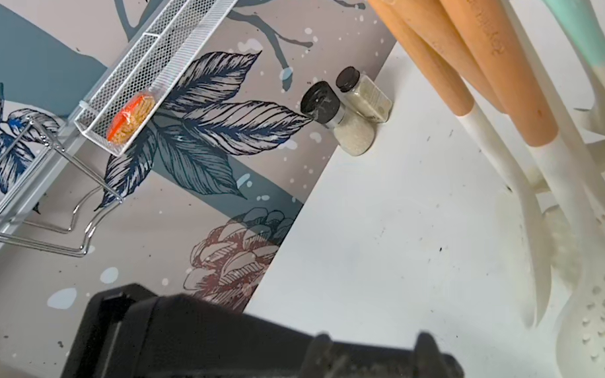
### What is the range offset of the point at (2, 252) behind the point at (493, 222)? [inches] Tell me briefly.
Around 5.7 inches, I think.

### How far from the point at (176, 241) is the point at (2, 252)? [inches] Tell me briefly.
Approximately 8.7 inches.

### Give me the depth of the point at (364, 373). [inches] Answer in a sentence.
It's 3.8 inches away.

